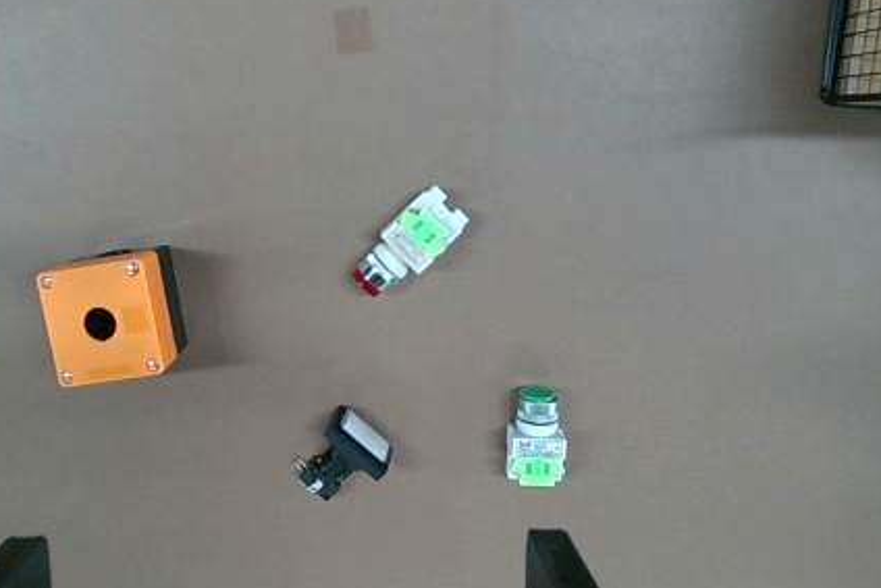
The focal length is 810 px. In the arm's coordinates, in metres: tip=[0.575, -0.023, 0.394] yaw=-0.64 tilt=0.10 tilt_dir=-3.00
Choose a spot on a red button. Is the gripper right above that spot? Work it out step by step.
Red button: pixel (410, 237)
Going straight down, the gripper lands at: (371, 243)
Gap right in the picture: about 0.025 m
Gap up in the picture: about 0.008 m
Picture right, in the arm's axes = (cos(yaw), sin(yaw)) = (cos(-0.64), sin(-0.64)) = (0.802, -0.597)
Picture up, in the arm's axes = (-sin(yaw), cos(yaw)) = (0.597, 0.802)
Move = gap right * picture right + gap up * picture up = 0.025 * (0.802, -0.597) + 0.008 * (0.597, 0.802) = (0.025, -0.009) m
Target = tip + move = (0.575, -0.023) + (0.025, -0.009) = (0.600, -0.032) m
Distance to move = sqrt(0.025^2 + (-0.009)^2) = 0.027 m
Lined up (within 0.02 m)? 0.027 >= 0.02, so no
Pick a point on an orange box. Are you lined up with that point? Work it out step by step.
Orange box: pixel (109, 318)
Going straight down, the gripper lands at: (371, 243)
Gap right in the picture: about -0.172 m
Gap up in the picture: about -0.039 m
Picture right, in the arm's axes = (cos(yaw), sin(yaw)) = (cos(-0.64), sin(-0.64)) = (0.802, -0.597)
Picture up, in the arm's axes = (-sin(yaw), cos(yaw)) = (0.597, 0.802)
Move = gap right * picture right + gap up * picture up = -0.172 * (0.802, -0.597) + (-0.039) * (0.597, 0.802) = (-0.161, 0.071) m
Target = tip + move = (0.575, -0.023) + (-0.161, 0.071) = (0.414, 0.048) m
Distance to move = sqrt((-0.161)^2 + 0.071^2) = 0.176 m
Lined up (within 0.02 m)? 0.176 >= 0.02, so no
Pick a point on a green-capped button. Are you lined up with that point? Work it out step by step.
Green-capped button: pixel (537, 441)
Going straight down, the gripper lands at: (371, 243)
Gap right in the picture: about 0.111 m
Gap up in the picture: about -0.134 m
Picture right, in the arm's axes = (cos(yaw), sin(yaw)) = (cos(-0.64), sin(-0.64)) = (0.802, -0.597)
Picture up, in the arm's axes = (-sin(yaw), cos(yaw)) = (0.597, 0.802)
Move = gap right * picture right + gap up * picture up = 0.111 * (0.802, -0.597) + (-0.134) * (0.597, 0.802) = (0.009, -0.174) m
Target = tip + move = (0.575, -0.023) + (0.009, -0.174) = (0.584, -0.197) m
Distance to move = sqrt(0.009^2 + (-0.174)^2) = 0.174 m
Lined up (within 0.02 m)? 0.174 >= 0.02, so no
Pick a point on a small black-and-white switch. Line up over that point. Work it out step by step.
Small black-and-white switch: pixel (352, 449)
Going straight down, the gripper lands at: (371, 243)
Gap right in the picture: about -0.014 m
Gap up in the picture: about -0.138 m
Picture right, in the arm's axes = (cos(yaw), sin(yaw)) = (cos(-0.64), sin(-0.64)) = (0.802, -0.597)
Picture up, in the arm's axes = (-sin(yaw), cos(yaw)) = (0.597, 0.802)
Move = gap right * picture right + gap up * picture up = -0.014 * (0.802, -0.597) + (-0.138) * (0.597, 0.802) = (-0.094, -0.102) m
Target = tip + move = (0.575, -0.023) + (-0.094, -0.102) = (0.481, -0.125) m
Distance to move = sqrt((-0.094)^2 + (-0.102)^2) = 0.139 m
Lined up before moving (within 0.02 m)? 0.139 >= 0.02, so no
